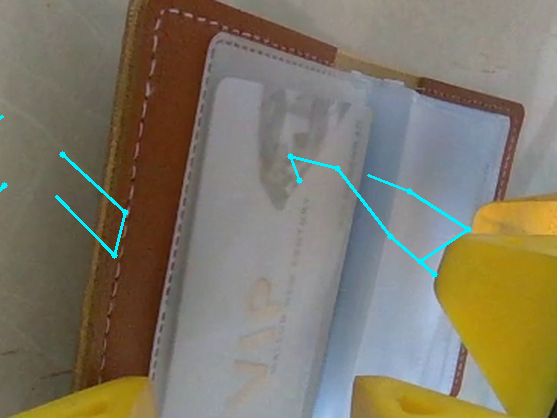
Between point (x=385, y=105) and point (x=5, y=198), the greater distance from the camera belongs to point (x=385, y=105).
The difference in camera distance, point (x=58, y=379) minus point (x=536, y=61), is -109 millimetres.
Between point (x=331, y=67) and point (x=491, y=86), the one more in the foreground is point (x=331, y=67).
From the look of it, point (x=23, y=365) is 100 millimetres from the camera.
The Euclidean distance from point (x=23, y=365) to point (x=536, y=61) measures 195 millimetres.
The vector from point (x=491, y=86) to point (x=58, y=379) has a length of 158 millimetres.
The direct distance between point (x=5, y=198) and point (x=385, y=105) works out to 85 millimetres.
